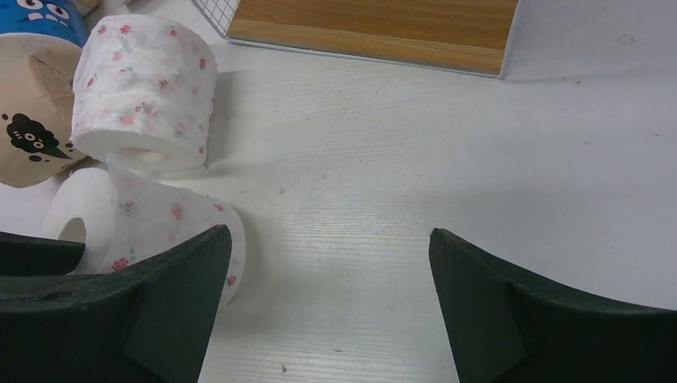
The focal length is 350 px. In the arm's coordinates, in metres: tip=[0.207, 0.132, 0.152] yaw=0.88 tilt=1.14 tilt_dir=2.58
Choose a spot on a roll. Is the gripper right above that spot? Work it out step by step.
Roll: pixel (144, 83)
Spot straight below the gripper: (382, 255)
Error right in the picture ≈ -0.181 m
Error up in the picture ≈ 0.140 m
Picture right, in the arm's axes = (cos(yaw), sin(yaw)) = (cos(0.88), sin(0.88)) = (0.637, 0.771)
Picture up, in the arm's axes = (-sin(yaw), cos(yaw)) = (-0.771, 0.637)
Move = error right × picture right + error up × picture up = -0.181 × (0.637, 0.771) + 0.140 × (-0.771, 0.637) = (-0.223, -0.050) m
New position = tip + move = (0.207, 0.132) + (-0.223, -0.050) = (-0.016, 0.082) m
Length of the move = √((-0.223)² + (-0.050)²) = 0.229 m
Lined up (within 0.02 m)? 0.229 ≥ 0.02, so no
